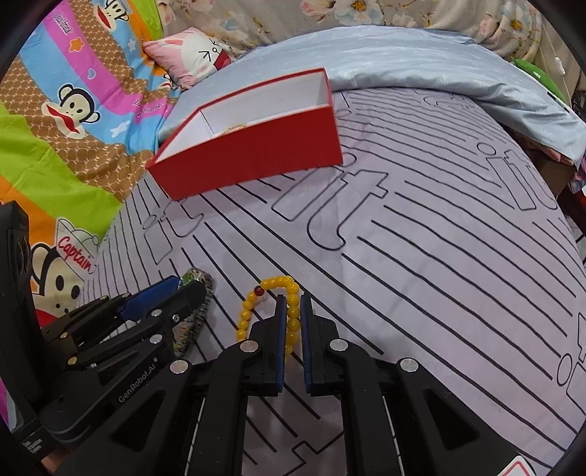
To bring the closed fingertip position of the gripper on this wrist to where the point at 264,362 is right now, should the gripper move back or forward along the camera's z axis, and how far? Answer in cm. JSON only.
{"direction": "back", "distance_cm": 5.7}

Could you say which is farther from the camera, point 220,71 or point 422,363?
point 220,71

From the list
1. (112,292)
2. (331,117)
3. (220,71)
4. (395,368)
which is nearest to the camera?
(395,368)

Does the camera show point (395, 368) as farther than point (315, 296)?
No

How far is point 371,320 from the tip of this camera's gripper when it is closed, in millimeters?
49

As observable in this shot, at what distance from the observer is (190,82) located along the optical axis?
2.259ft

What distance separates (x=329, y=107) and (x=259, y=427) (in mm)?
247

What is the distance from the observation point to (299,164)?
0.22m

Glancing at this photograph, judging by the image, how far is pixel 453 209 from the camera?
151 mm

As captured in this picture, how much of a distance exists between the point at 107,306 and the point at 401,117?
1.204ft

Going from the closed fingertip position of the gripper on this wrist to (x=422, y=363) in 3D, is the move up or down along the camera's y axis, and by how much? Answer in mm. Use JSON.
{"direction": "down", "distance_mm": 33}

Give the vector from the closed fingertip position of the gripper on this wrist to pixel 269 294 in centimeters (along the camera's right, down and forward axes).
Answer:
(-1.9, -0.1, 3.5)

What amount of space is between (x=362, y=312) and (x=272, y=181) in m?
0.16

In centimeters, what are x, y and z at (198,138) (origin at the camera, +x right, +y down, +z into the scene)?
(-16.3, -18.3, 33.0)

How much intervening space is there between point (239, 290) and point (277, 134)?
141mm

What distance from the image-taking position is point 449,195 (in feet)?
0.52

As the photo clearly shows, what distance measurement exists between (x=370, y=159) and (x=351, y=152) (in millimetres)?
25

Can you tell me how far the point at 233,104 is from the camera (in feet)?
1.05

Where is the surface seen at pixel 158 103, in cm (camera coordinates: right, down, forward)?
(-41.8, -44.2, 50.2)

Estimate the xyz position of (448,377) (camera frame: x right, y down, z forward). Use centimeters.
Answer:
(9.2, 7.8, 9.5)

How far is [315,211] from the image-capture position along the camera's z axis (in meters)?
0.19

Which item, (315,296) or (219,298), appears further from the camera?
(219,298)

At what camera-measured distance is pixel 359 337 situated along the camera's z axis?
0.13 metres

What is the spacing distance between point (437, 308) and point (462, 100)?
377 millimetres

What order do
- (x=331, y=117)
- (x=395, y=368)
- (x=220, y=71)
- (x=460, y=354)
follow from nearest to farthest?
1. (x=395, y=368)
2. (x=460, y=354)
3. (x=331, y=117)
4. (x=220, y=71)

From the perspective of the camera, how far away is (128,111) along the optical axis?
17.47 inches

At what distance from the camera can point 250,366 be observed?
0.232 feet
